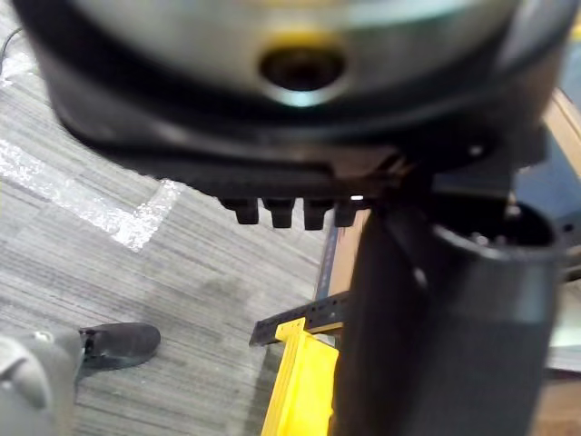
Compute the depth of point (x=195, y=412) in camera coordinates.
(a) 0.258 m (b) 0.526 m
(b)
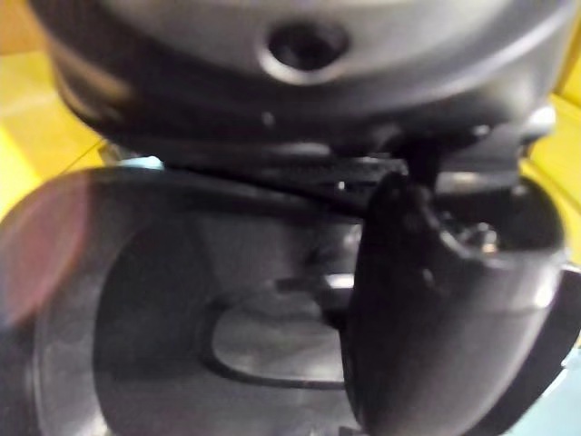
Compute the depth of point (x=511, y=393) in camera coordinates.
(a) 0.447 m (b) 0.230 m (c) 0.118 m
(c)
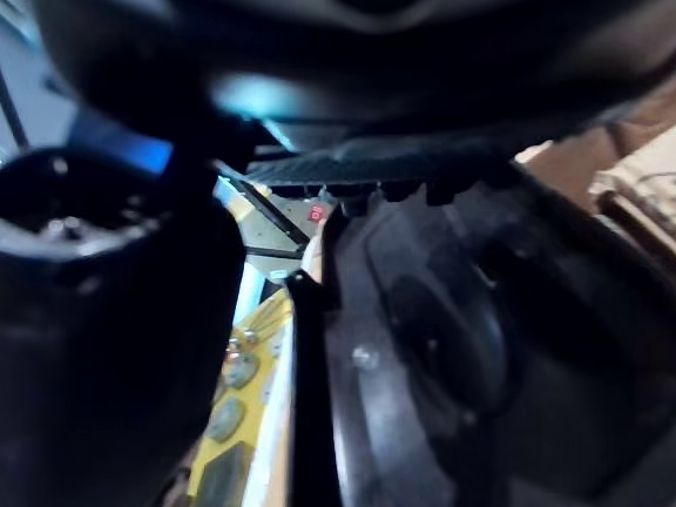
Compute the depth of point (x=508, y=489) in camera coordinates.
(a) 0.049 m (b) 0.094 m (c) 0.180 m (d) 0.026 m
(b)
